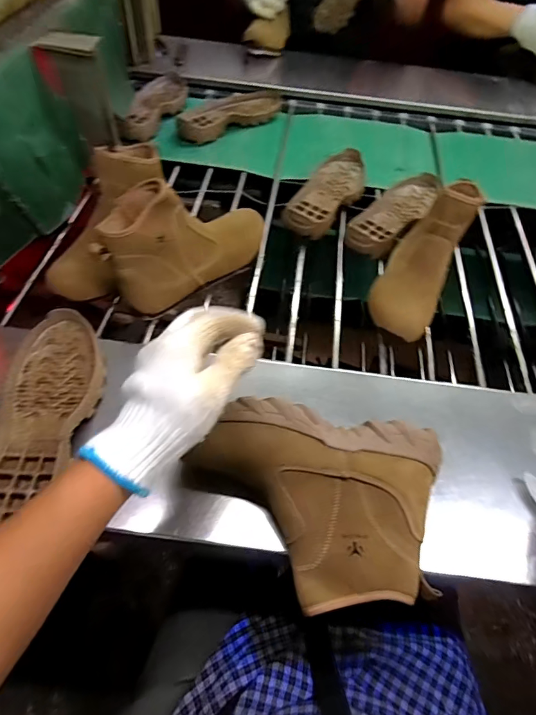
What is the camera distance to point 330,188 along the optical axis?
2.756 feet

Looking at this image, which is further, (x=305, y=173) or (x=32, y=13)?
(x=305, y=173)

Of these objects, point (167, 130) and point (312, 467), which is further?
point (167, 130)

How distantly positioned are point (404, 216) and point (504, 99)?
2.162 ft

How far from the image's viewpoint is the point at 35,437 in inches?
18.31

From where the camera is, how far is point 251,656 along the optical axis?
488 mm

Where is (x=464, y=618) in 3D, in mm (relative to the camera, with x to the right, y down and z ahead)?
(486, 644, 1041)

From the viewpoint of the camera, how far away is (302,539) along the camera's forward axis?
39.9 cm

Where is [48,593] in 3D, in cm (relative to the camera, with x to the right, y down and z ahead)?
(-15.0, 16.1, 28.8)

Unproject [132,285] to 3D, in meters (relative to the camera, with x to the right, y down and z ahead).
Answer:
(-0.188, -0.100, 0.585)

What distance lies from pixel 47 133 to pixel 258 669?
0.788 meters

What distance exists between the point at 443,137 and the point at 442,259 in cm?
53.6

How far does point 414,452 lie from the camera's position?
1.356 feet

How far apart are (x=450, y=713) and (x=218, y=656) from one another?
0.883 feet

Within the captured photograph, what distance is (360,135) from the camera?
3.204ft

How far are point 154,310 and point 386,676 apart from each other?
549 millimetres

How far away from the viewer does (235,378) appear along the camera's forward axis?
332mm

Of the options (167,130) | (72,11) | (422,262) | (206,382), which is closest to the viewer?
(206,382)

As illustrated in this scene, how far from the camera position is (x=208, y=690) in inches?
17.96

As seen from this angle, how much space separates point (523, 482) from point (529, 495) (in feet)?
0.047

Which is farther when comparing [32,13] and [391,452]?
[32,13]

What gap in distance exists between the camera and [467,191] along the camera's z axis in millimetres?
638

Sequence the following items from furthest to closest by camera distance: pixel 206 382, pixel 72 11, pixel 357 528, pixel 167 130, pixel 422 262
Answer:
1. pixel 167 130
2. pixel 72 11
3. pixel 422 262
4. pixel 357 528
5. pixel 206 382
